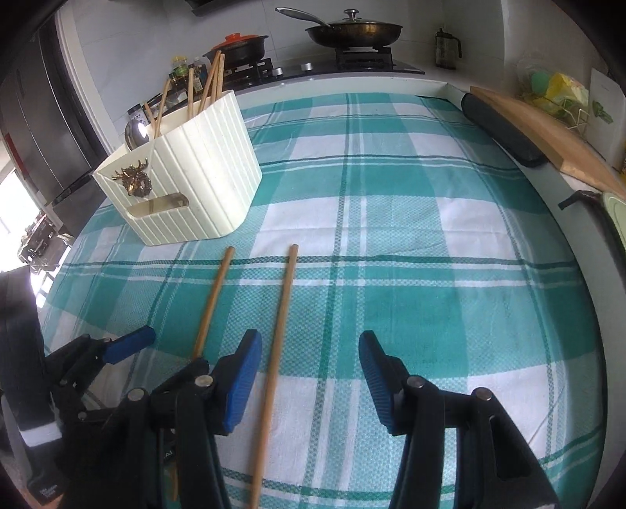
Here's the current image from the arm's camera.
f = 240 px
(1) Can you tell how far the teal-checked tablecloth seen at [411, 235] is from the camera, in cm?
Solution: Looks like 19.8 centimetres.
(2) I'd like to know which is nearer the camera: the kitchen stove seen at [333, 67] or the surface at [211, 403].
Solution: The surface at [211, 403], by the look of it.
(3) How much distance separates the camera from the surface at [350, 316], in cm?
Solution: Around 16.7 centimetres.
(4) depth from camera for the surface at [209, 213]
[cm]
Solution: Depth: 21.2 centimetres.
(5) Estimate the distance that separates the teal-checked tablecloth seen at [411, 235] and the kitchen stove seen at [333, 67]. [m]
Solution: Somewhere around 0.690 metres.
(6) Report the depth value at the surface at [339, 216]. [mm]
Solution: The camera is 225 millimetres from the surface at [339, 216].
